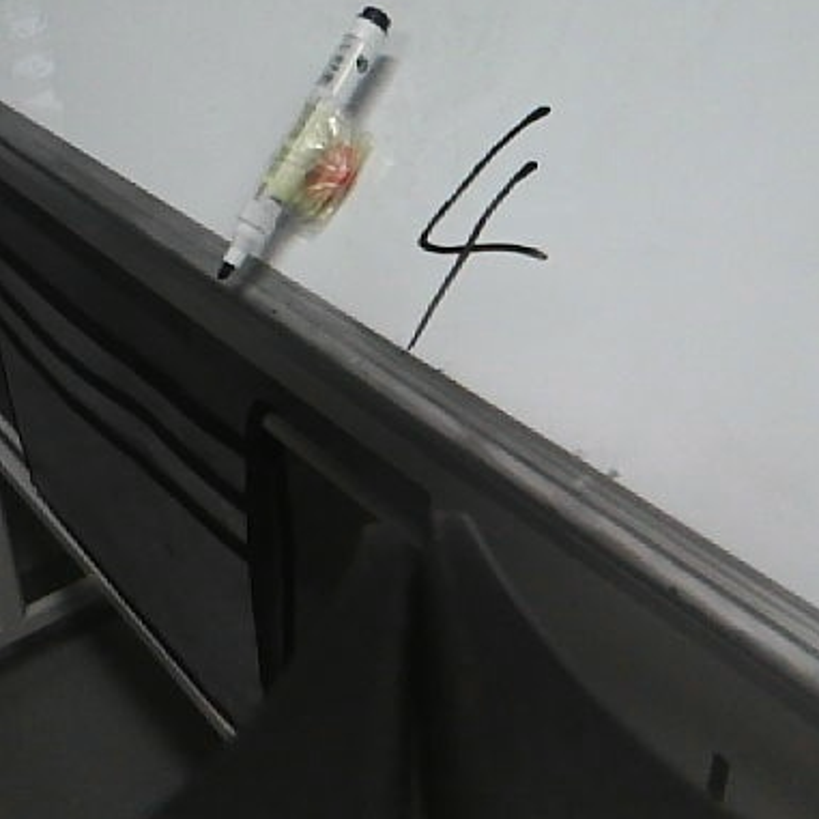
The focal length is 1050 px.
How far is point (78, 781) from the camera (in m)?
1.190
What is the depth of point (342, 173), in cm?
43.2
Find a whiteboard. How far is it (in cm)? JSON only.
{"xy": [805, 46], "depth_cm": 34.9}
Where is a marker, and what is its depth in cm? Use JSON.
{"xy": [351, 63], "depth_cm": 43.3}
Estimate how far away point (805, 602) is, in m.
0.280
